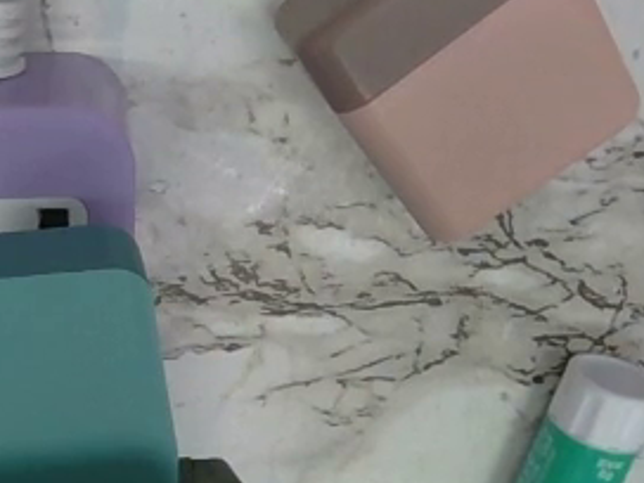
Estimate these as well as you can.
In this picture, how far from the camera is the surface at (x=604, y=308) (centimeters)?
It's roughly 22.3 cm from the lens.
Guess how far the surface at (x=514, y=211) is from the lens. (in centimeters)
Close to 20.9 cm.
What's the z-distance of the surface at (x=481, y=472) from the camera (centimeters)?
Around 23.4 cm.
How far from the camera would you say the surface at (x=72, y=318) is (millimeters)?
The camera is 130 mm from the surface at (x=72, y=318).
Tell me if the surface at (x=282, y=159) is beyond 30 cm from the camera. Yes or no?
no
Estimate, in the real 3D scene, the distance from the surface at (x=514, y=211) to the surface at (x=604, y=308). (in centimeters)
Looks like 3.2 cm.
